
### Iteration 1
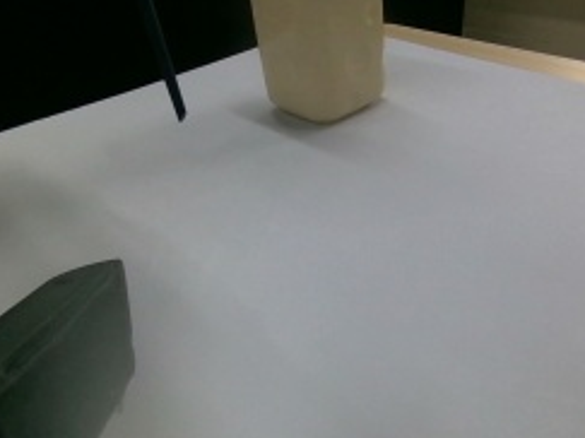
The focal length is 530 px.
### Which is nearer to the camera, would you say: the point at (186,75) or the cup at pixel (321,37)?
Looks like the cup at pixel (321,37).

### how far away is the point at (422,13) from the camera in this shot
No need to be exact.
It's roughly 1299 millimeters from the lens.


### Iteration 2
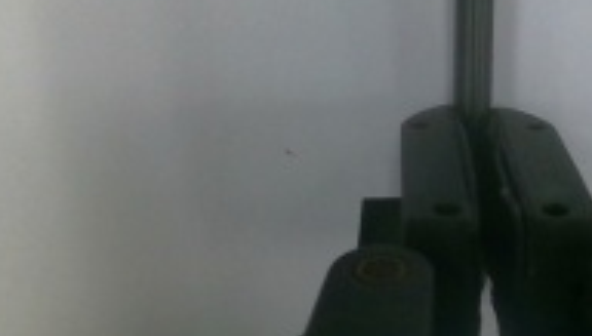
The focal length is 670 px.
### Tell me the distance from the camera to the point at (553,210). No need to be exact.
70 millimeters from the camera.

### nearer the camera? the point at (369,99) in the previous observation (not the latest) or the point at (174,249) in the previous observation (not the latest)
Closer: the point at (174,249) in the previous observation (not the latest)

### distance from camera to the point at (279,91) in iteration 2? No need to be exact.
Roughly 112 millimeters from the viewpoint.

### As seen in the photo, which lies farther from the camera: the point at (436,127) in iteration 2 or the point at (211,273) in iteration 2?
The farther one is the point at (211,273) in iteration 2.

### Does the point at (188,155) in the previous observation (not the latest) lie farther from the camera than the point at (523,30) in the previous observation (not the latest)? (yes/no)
No.

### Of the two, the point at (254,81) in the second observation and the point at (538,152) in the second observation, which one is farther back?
Farther: the point at (254,81) in the second observation

